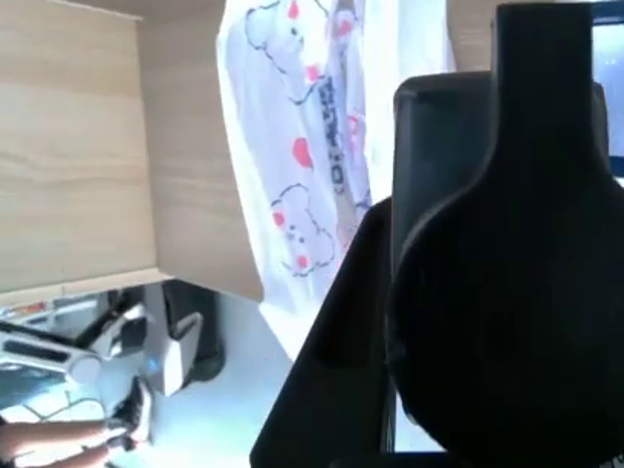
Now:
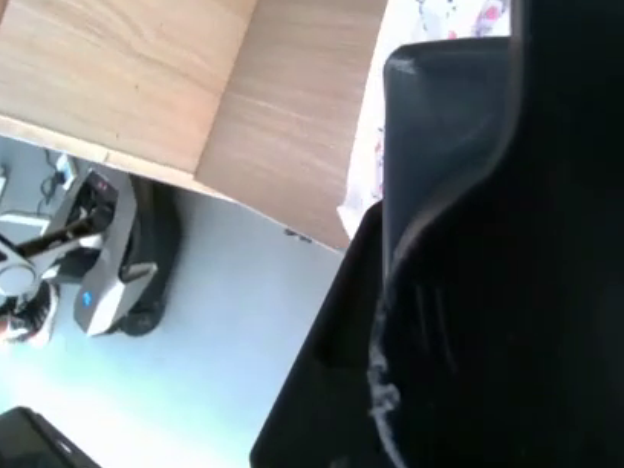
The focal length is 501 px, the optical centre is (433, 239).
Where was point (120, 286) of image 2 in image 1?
[175, 344]
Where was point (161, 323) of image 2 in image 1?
[227, 361]
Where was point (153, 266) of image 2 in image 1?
[197, 315]
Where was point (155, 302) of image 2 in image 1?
[214, 345]
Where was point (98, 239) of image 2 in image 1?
[140, 308]
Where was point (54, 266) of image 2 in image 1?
[115, 344]
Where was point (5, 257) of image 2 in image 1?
[68, 355]
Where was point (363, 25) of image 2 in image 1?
hidden
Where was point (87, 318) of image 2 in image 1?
[161, 381]
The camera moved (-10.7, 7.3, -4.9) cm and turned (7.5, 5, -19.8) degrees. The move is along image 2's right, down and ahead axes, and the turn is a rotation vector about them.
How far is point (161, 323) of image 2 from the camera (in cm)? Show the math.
Match in image 1: (227, 361)
Lens distortion: small
With the camera's turn undone = (227, 361) rotated by (-7.5, -5, 19.8) degrees = (123, 346)
Shift in x = 123 - 161 = -38 px
Pixels from centre = 123 - 433 = -310 px
Depth = (focal length * move right - pixels from centre * move ahead) / shift = (501 * (-10.7) - (-310) * (-4.9)) / (-38) = (-5360.7 - 1519) / (-38) = -6879.7 / (-38) = 181.0 cm
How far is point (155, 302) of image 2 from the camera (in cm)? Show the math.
Match in image 1: (214, 345)
Lens distortion: small
With the camera's turn undone = (214, 345) rotated by (-7.5, -5, 19.8) degrees = (117, 325)
Shift in x = 117 - 155 = -38 px
Pixels from centre = 117 - 433 = -316 px
Depth = (focal length * move right - pixels from centre * move ahead) / shift = (501 * (-10.7) - (-316) * (-4.9)) / (-38) = (-5360.7 - 1548.4) / (-38) = -6909.1 / (-38) = 181.8 cm
